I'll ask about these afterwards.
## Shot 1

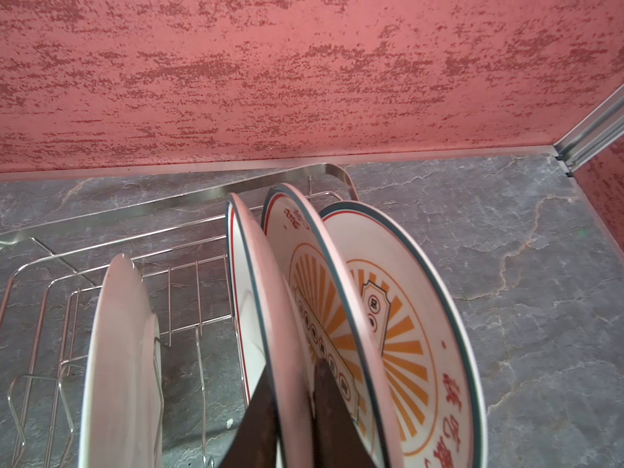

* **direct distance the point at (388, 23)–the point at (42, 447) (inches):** 19.2
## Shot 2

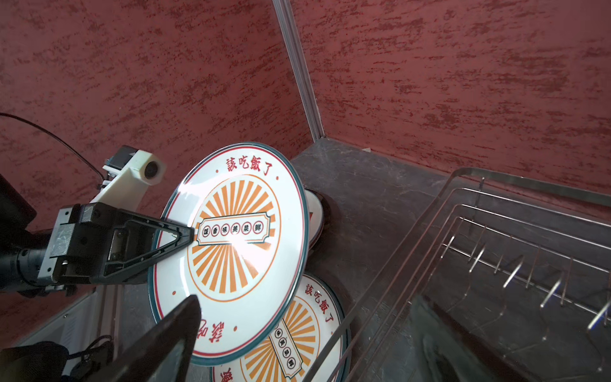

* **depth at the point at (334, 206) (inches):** 20.3
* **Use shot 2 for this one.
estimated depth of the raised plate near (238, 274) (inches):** 7.3
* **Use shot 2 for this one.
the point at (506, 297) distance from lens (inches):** 11.4
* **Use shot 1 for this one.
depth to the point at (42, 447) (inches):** 8.8
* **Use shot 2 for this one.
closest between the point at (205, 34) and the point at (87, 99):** point at (87, 99)
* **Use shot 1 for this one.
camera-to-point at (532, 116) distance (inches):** 15.2
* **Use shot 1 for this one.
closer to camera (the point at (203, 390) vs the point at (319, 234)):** point at (319, 234)
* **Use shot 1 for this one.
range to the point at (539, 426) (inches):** 10.2
